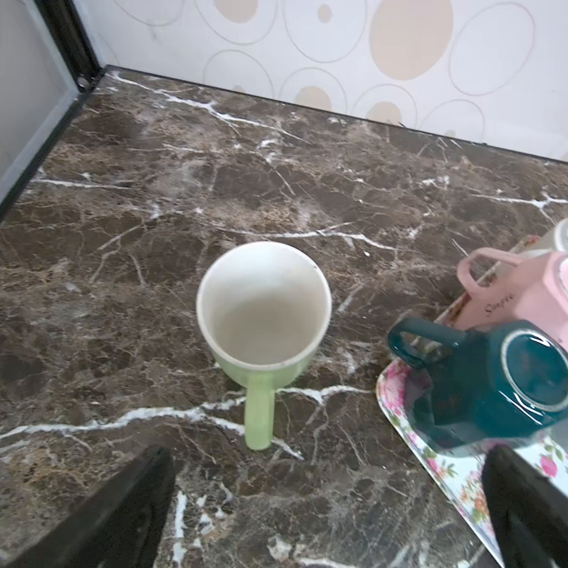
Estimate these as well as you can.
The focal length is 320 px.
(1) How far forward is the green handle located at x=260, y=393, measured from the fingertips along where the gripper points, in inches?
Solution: Something like 3.0 inches.
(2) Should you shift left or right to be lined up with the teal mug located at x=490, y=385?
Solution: Right, judging by the image.
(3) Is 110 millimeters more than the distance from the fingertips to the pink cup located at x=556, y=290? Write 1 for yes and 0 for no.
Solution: 0
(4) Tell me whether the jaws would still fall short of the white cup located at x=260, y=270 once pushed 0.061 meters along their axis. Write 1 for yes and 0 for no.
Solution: 1
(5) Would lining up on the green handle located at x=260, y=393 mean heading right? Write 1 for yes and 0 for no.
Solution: 0
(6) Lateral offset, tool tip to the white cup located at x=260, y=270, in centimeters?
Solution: I'd say 4.6 centimeters left.
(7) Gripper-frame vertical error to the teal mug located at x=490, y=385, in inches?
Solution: It's 1.8 inches down.
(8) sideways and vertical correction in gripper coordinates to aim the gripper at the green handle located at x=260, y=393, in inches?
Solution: It's 1.4 inches left and 1.8 inches down.
